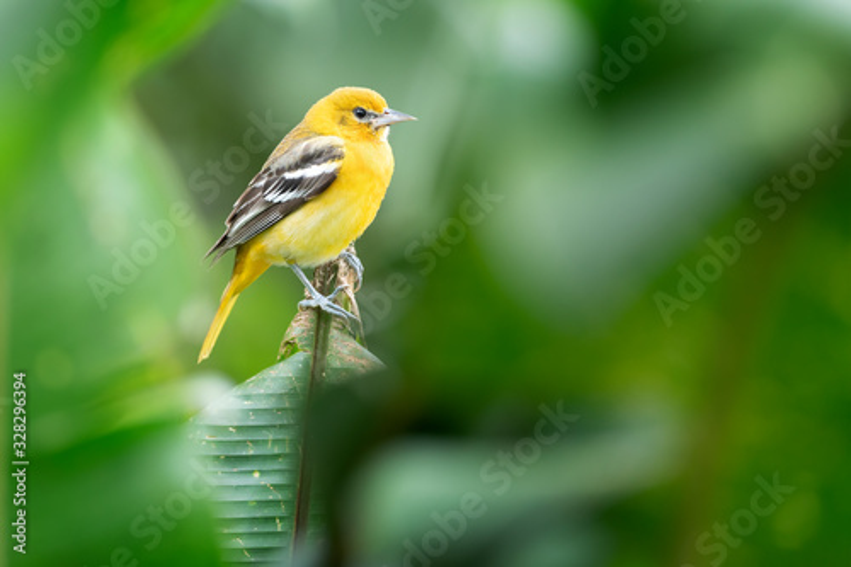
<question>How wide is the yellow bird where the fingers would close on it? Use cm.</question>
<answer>5.7</answer>
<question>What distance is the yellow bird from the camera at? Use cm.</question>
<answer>89.2</answer>
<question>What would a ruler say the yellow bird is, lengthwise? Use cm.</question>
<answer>15.7</answer>
